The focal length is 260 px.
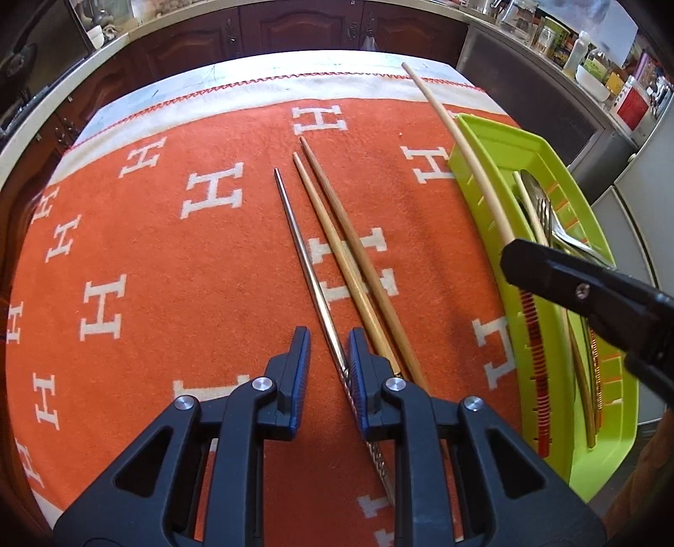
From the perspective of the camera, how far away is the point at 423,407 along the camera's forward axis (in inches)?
2.58

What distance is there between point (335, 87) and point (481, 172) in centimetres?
22.1

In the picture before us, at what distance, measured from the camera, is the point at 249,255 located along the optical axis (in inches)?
5.92

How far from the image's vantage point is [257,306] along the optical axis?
0.137 meters

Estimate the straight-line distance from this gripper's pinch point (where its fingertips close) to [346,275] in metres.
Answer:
0.034

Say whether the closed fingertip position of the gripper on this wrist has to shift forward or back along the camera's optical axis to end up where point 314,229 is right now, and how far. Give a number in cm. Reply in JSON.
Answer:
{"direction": "forward", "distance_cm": 3.0}

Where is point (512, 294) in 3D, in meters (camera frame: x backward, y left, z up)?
(-0.133, -0.115, -0.019)

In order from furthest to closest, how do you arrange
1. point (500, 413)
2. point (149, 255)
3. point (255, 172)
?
point (255, 172)
point (149, 255)
point (500, 413)

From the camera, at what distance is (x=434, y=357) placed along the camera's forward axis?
129 millimetres

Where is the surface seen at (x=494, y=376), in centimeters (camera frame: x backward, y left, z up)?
(-12.4, -10.0, -6.8)

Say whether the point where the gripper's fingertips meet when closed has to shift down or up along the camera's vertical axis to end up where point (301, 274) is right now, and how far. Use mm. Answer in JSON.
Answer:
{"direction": "up", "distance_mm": 30}

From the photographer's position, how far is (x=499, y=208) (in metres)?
0.096

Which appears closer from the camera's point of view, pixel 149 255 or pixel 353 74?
pixel 149 255

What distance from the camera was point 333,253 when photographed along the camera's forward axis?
15.3 centimetres

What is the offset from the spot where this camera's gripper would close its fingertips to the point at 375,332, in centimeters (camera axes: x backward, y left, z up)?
(0.0, -2.4, 0.0)

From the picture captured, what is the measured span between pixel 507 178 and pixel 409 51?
80.7 cm

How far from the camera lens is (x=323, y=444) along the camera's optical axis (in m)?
0.108

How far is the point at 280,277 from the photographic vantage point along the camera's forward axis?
145mm

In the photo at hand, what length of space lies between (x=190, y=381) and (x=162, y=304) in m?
0.050

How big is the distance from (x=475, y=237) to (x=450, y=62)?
97.6 centimetres

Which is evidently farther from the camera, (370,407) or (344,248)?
(344,248)

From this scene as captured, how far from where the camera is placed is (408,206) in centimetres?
17.2

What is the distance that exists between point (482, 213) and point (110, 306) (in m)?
0.268

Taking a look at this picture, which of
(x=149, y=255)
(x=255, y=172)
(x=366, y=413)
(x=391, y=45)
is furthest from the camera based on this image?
(x=391, y=45)

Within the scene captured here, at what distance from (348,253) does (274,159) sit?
98 millimetres

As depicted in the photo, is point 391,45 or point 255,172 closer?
point 255,172

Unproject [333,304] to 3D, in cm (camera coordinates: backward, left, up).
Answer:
(-14.0, -0.2, -2.2)
